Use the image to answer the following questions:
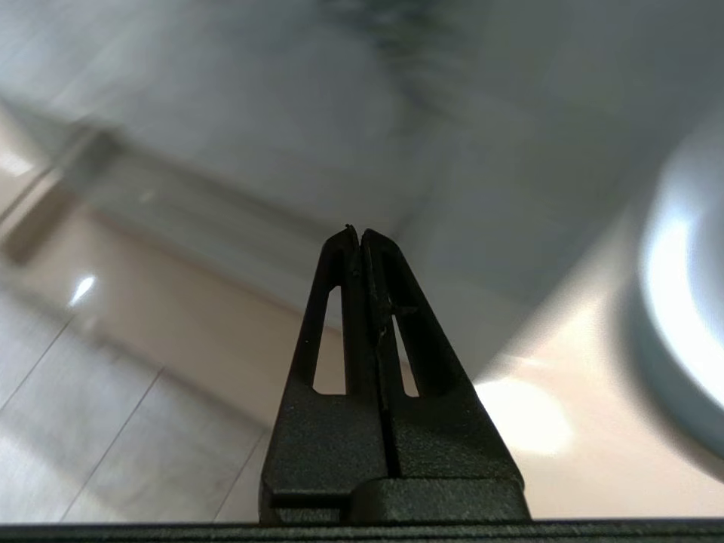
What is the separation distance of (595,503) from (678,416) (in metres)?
0.081

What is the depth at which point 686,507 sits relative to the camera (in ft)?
1.093

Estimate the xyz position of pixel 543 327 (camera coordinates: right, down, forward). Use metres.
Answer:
(0.135, 0.042, 0.385)

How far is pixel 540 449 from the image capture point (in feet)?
1.140

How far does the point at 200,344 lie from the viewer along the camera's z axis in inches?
14.90

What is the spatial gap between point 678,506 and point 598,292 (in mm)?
150

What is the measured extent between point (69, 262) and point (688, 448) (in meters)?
0.494

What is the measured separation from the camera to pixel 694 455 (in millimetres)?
347

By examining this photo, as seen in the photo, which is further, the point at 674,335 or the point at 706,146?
the point at 706,146

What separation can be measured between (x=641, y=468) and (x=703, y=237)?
190mm

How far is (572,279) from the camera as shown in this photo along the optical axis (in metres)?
0.400

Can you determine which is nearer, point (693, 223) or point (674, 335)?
point (674, 335)

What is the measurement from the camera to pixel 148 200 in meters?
0.435

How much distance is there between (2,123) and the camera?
0.478 metres

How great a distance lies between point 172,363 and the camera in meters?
0.373

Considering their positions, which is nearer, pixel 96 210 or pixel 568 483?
pixel 568 483

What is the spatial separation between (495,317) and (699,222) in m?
0.184

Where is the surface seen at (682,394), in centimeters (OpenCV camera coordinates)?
(20.3, 7.9, 33.3)

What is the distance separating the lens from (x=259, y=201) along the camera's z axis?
1.410 feet

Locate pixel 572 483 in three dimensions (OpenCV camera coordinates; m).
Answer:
(0.138, 0.141, 0.338)

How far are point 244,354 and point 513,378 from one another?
0.657 feet
